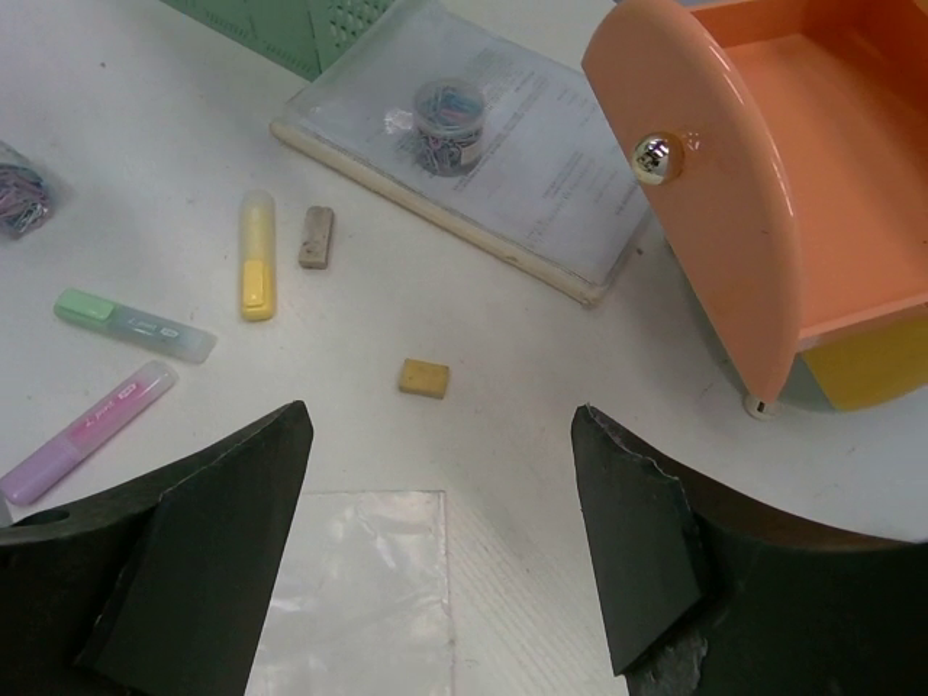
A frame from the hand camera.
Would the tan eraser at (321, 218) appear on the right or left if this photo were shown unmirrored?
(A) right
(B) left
B
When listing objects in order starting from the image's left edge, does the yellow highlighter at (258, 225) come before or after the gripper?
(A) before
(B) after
A
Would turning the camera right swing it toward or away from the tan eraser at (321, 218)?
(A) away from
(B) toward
A
